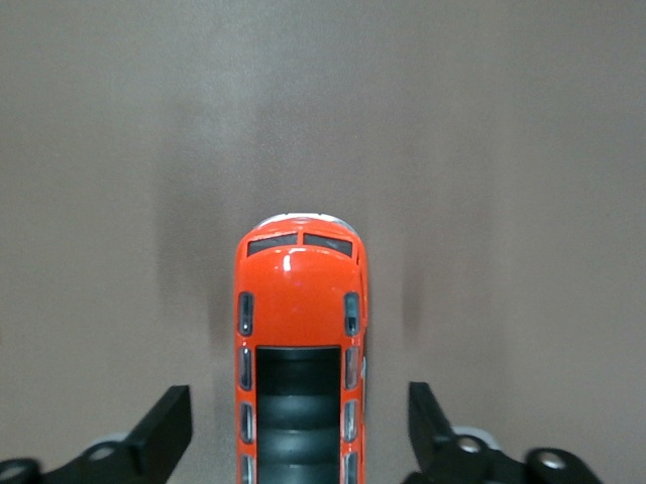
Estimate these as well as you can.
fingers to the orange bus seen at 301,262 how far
7.0cm away.
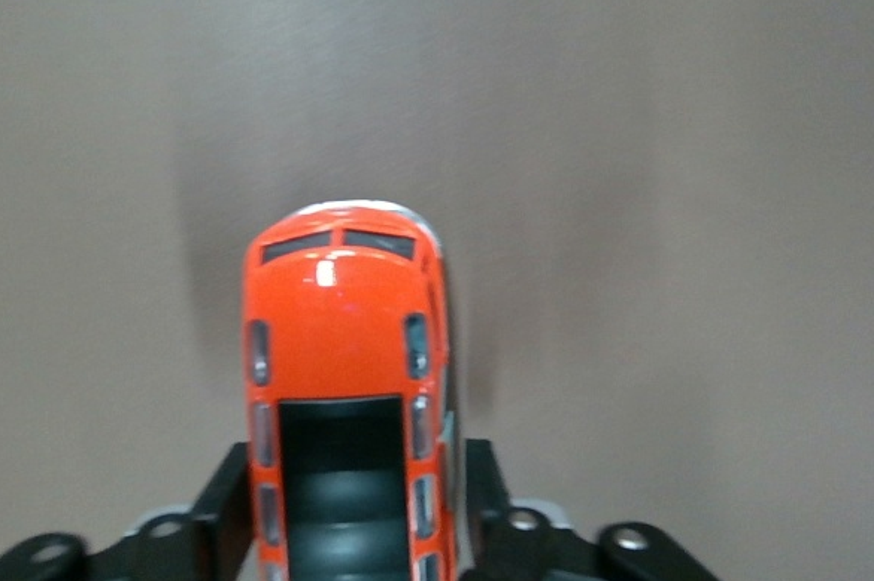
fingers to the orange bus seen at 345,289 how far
6.7cm away.
